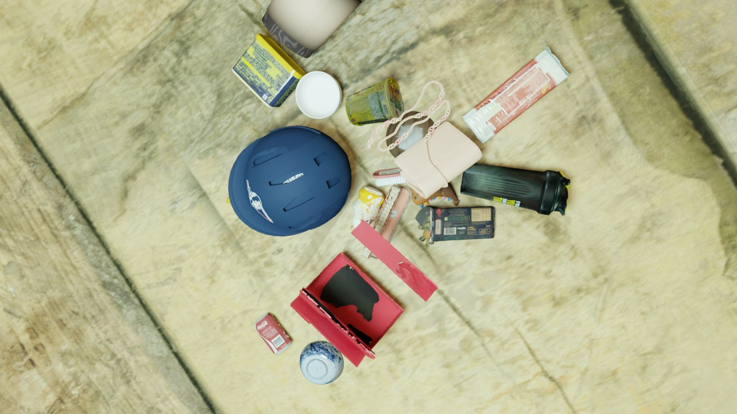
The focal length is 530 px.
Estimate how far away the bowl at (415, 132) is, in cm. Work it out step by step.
Edge pixels: (389, 151), (432, 120)
True size ≈ 11.9 cm
Size in pixels = √((432 - 389)² + (151 - 120)²) = 53 px
Depth = focal length · true size / size in pixels = 530 · 11.9 / 53 = 119.0 cm
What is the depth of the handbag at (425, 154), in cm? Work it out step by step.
Edge pixels: (367, 147), (440, 83)
True size ≈ 19.9 cm
Size in pixels = √((440 - 367)² + (147 - 83)²) = 97 px
Depth = focal length · true size / size in pixels = 530 · 19.9 / 97 = 108.7 cm
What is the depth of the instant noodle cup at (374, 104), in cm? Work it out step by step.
Edge pixels: (347, 114), (401, 94)
True size ≈ 12.7 cm
Size in pixels = √((401 - 347)² + (114 - 94)²) = 58 px
Depth = focal length · true size / size in pixels = 530 · 12.7 / 58 = 116.1 cm
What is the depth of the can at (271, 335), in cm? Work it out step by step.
Edge pixels: (260, 318), (284, 349)
True size ≈ 9.9 cm
Size in pixels = √((284 - 260)² + (349 - 318)²) = 39 px
Depth = focal length · true size / size in pixels = 530 · 9.9 / 39 = 134.5 cm
